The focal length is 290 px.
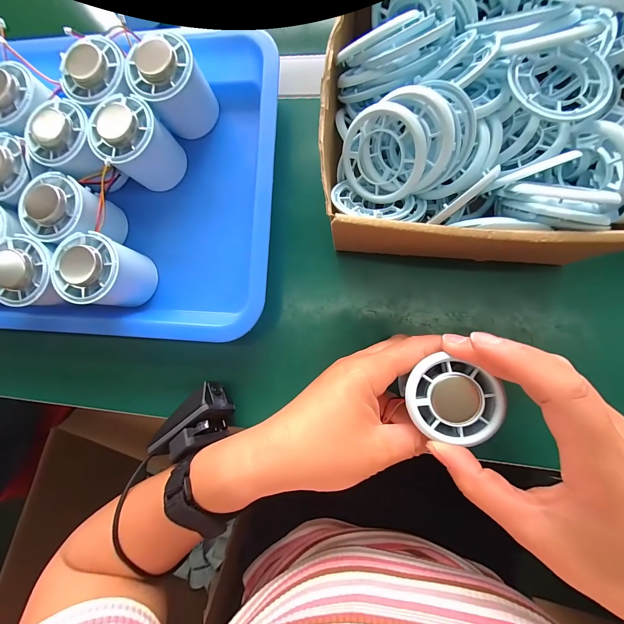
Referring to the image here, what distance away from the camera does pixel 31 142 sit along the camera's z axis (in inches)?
9.10

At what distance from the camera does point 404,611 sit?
0.172m

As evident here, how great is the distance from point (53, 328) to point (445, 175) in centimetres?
32.3

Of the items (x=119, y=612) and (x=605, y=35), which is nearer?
(x=605, y=35)

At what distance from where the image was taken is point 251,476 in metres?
0.175

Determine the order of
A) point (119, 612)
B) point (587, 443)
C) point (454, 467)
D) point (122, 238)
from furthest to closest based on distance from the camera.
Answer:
point (122, 238) > point (119, 612) > point (454, 467) > point (587, 443)

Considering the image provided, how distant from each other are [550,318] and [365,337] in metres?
0.144

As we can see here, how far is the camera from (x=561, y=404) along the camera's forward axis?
13.1cm

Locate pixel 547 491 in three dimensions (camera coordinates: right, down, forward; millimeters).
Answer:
(117, 90, 146)

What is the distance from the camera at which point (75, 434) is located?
0.595 m

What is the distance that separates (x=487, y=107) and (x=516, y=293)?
0.135 meters

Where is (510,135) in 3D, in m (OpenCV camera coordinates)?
(0.132, -0.117, 0.194)

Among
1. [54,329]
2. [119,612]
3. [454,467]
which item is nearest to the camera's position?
[454,467]

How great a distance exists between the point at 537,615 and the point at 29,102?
519 mm

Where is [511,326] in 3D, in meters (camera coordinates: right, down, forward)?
(0.158, 0.011, 0.232)

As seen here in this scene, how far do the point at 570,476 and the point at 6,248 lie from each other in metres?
0.380

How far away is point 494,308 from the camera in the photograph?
0.769ft

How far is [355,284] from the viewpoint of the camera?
0.249 metres

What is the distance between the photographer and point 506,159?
7.60 inches

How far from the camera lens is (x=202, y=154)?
0.277m

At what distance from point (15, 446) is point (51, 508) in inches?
6.34

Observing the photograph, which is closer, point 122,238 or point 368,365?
point 368,365
